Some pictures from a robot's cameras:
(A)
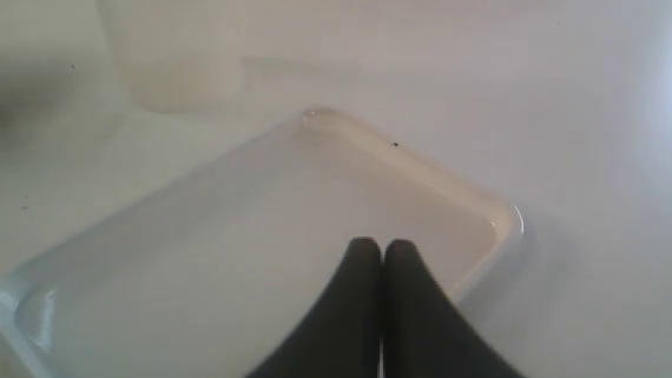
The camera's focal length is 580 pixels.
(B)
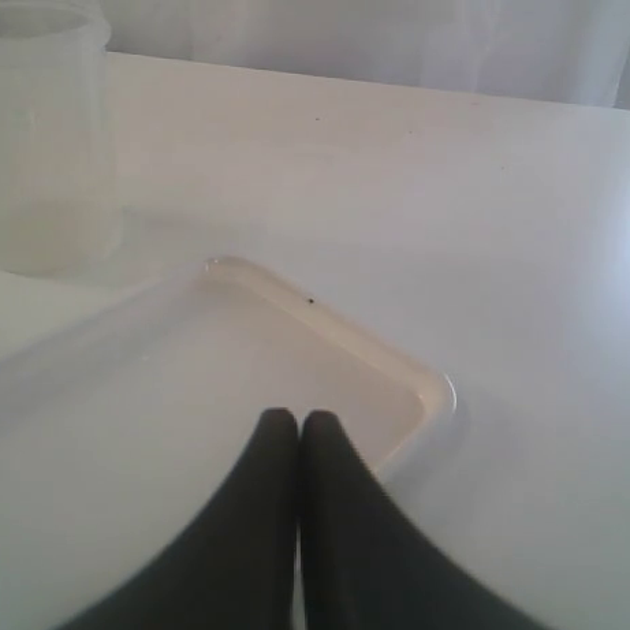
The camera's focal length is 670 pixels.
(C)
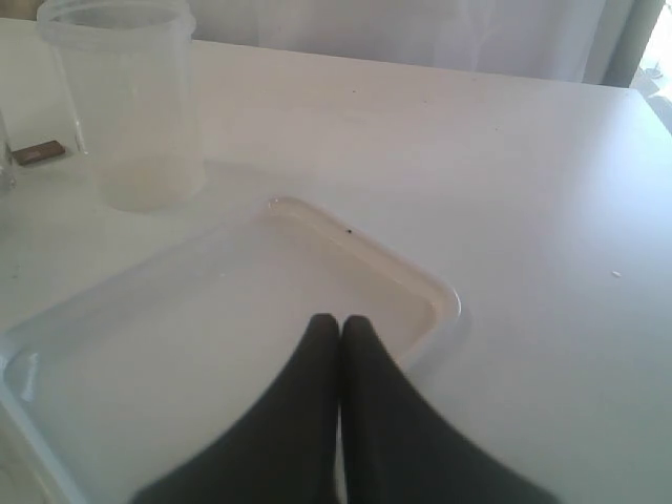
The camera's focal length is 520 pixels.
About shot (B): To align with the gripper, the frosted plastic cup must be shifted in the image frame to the right.
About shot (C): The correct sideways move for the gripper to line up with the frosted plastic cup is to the left.
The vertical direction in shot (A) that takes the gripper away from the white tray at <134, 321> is up.
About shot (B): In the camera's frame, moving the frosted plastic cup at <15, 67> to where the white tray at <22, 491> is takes 17 mm to the right, 178 mm down and 35 mm back.
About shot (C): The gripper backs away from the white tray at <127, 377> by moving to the right.
